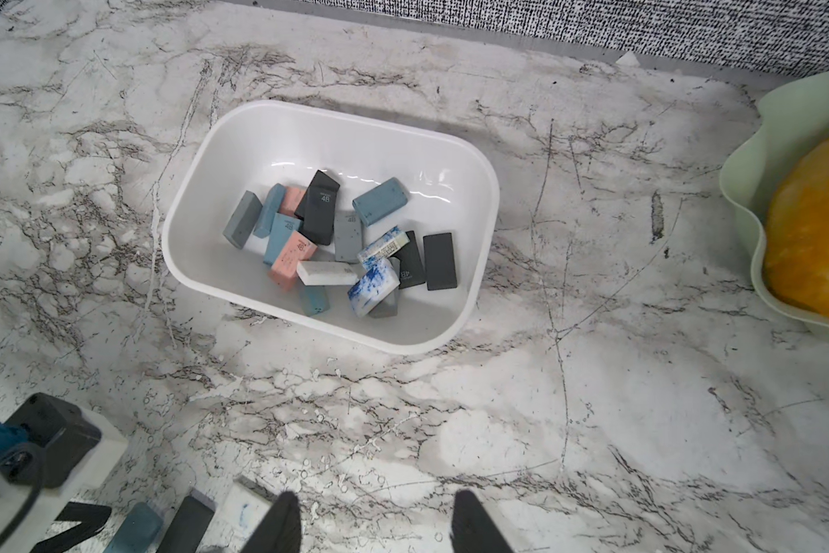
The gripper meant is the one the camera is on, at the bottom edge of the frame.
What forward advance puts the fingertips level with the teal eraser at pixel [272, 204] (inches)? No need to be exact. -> 11 inches
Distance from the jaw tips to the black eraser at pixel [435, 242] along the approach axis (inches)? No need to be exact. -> 10 inches
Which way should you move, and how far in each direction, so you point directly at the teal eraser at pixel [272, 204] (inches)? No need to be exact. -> left 4 inches / up 0 inches
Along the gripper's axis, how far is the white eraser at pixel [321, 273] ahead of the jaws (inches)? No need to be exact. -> 9 inches
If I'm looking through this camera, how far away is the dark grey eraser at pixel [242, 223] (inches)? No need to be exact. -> 14 inches
